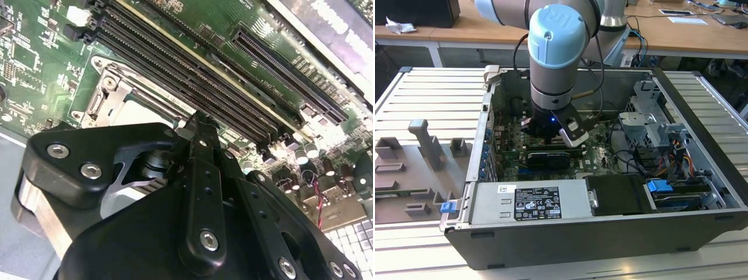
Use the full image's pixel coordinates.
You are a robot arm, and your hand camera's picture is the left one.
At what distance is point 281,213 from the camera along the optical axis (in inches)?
3.88

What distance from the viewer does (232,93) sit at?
0.488 feet

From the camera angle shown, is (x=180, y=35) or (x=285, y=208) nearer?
(x=285, y=208)

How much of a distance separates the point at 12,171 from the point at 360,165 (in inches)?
11.14

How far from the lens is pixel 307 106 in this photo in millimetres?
150

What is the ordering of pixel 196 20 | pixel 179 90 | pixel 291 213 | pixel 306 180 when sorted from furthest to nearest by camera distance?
1. pixel 306 180
2. pixel 179 90
3. pixel 196 20
4. pixel 291 213

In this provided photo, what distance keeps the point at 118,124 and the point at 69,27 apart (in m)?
0.073

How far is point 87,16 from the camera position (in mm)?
118

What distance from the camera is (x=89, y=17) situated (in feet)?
0.390

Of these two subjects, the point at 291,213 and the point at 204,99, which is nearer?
the point at 291,213

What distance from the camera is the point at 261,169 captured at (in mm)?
198

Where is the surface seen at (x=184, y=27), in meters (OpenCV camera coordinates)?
(-0.001, -0.062, 0.128)

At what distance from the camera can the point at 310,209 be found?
0.646 feet

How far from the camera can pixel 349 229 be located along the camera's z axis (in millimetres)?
169

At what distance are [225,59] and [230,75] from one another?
10 millimetres

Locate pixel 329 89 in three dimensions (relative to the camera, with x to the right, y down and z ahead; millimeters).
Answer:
(89, -31, 142)

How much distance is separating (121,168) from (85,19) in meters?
0.082
